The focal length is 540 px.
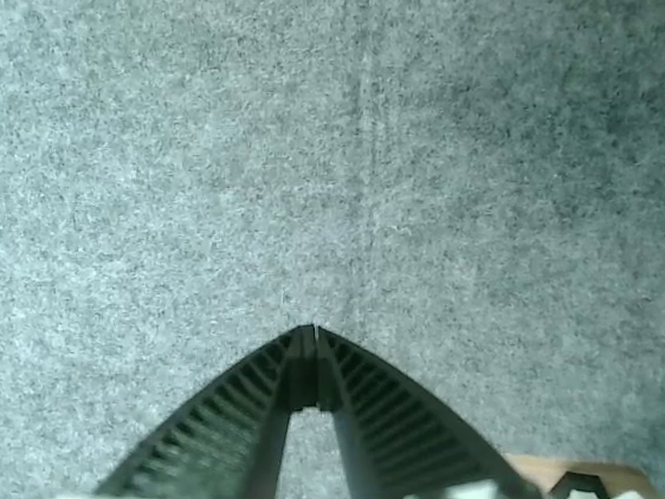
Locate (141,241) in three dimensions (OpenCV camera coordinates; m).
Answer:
(-0.071, -0.003, 0.200)

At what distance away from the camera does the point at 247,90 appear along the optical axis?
0.186 metres

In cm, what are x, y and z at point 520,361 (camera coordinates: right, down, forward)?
(6.6, 3.9, 19.0)

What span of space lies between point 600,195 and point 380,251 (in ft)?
0.246

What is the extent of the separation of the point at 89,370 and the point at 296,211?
107 millimetres

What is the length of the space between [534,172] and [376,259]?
0.198ft

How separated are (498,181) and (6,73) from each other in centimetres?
17.9

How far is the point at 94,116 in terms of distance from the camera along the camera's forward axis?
0.196 m

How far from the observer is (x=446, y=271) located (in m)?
0.187

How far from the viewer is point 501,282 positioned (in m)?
0.185

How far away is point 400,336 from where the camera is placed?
0.639ft

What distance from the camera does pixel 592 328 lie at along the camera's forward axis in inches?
7.23

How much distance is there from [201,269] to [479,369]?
0.351 ft

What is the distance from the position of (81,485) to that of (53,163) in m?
0.130

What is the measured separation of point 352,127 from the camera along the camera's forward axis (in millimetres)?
183

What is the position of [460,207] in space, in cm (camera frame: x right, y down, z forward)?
(4.4, -1.4, 18.3)

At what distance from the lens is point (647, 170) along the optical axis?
174 millimetres

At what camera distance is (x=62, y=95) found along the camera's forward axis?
19.6cm
